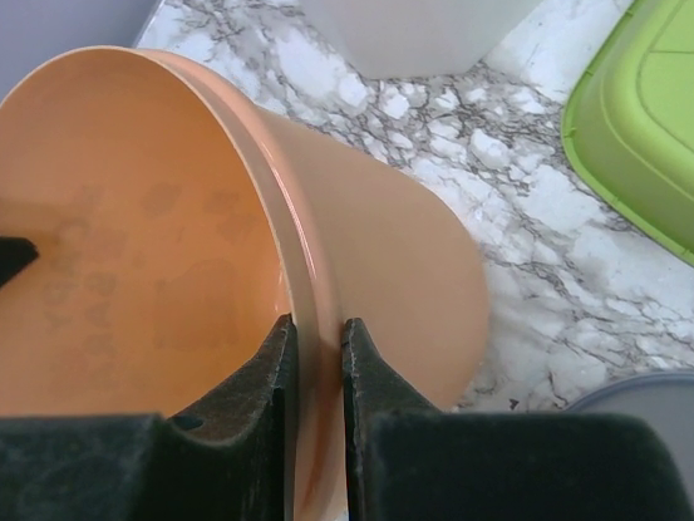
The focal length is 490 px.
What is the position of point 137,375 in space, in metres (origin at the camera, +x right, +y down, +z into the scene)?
(-0.126, 0.070, 0.295)

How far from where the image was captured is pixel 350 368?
10.0 centimetres

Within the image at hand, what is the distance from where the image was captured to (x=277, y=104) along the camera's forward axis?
1.542 ft

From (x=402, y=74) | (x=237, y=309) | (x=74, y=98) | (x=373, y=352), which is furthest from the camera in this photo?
(x=402, y=74)

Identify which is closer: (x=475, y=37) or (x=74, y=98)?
(x=74, y=98)

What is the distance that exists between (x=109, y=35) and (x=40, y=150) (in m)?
0.380

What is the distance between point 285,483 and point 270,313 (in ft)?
0.769

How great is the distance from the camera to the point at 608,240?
1.213ft

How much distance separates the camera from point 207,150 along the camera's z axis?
0.900 ft

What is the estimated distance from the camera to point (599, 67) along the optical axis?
342 millimetres

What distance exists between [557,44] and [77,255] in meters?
0.383

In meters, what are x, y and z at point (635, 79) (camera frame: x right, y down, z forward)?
(0.178, -0.111, 0.300)

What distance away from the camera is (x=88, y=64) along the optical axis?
20.6 centimetres

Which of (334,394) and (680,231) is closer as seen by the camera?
(334,394)

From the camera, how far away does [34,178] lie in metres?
0.255

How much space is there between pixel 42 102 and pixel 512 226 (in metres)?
0.324

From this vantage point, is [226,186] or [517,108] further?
[517,108]

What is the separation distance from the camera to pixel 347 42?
0.405 m

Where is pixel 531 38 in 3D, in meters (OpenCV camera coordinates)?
(0.150, -0.181, 0.398)

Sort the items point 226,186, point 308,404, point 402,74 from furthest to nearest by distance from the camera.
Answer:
1. point 402,74
2. point 226,186
3. point 308,404

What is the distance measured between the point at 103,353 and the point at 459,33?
33.2 centimetres

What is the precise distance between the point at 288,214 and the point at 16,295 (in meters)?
0.213

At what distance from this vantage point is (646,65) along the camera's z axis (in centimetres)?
29.7
